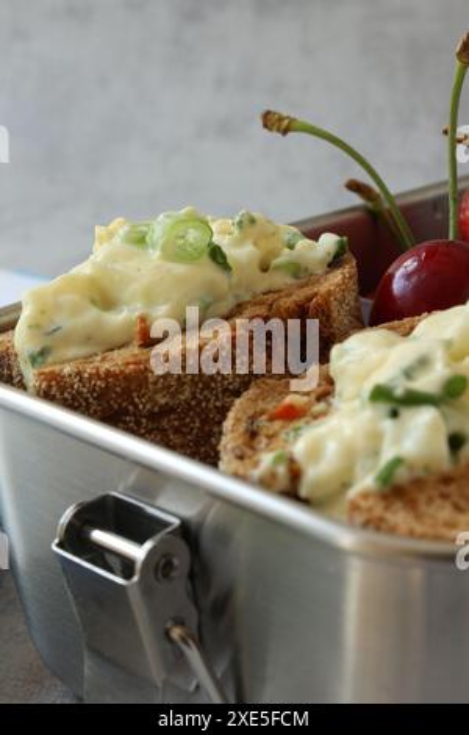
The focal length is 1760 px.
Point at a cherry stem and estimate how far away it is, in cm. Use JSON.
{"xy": [338, 143], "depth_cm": 44.3}
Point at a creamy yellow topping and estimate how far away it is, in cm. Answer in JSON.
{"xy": [161, 280], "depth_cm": 36.0}
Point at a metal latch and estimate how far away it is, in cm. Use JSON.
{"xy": [133, 601], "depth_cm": 30.7}
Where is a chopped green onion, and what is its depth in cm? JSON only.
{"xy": [402, 397], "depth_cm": 30.8}
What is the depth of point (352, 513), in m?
0.30
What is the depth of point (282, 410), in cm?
33.5
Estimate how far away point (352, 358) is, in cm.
33.3
